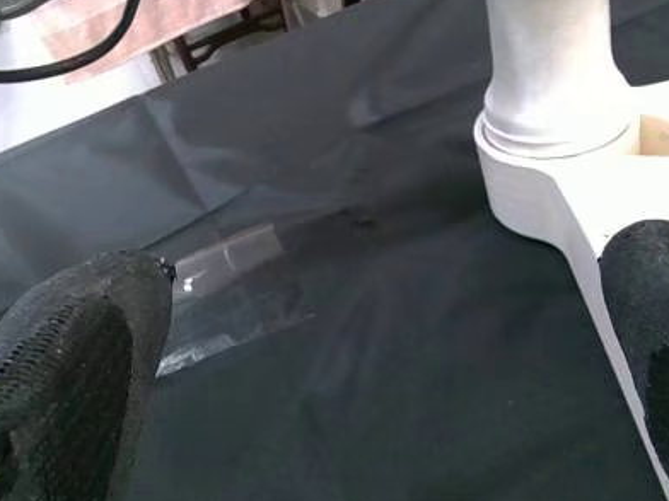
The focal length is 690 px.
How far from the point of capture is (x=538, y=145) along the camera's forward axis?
0.27m

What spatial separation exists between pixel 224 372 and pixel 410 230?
0.346 ft

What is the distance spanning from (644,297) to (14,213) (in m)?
0.43

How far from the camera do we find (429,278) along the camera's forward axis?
0.975ft

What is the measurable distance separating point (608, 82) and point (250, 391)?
18.5 centimetres

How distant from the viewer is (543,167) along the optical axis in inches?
10.53

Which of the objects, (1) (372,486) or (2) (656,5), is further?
(2) (656,5)

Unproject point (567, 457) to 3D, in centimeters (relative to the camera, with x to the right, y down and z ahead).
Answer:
(7.4, 6.5, 22.5)

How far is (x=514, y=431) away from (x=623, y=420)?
0.04 metres

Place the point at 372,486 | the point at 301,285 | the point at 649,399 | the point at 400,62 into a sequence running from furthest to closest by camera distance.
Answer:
the point at 400,62 → the point at 301,285 → the point at 372,486 → the point at 649,399

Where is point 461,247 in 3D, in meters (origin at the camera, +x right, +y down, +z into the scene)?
(0.056, -0.002, 0.305)

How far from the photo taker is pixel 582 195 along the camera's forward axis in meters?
0.25

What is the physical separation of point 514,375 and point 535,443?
0.092 ft

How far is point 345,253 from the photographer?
1.059ft

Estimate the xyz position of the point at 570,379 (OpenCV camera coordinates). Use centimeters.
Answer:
(8.2, 4.5, 24.5)

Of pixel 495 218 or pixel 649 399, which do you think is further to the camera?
pixel 495 218

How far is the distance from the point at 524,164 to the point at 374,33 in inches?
9.80

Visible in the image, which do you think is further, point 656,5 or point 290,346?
point 656,5

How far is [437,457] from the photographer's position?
23.6 cm

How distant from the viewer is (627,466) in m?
0.22

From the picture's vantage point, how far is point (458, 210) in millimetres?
325

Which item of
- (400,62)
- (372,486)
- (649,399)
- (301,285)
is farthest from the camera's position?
(400,62)

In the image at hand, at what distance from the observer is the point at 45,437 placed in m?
0.07
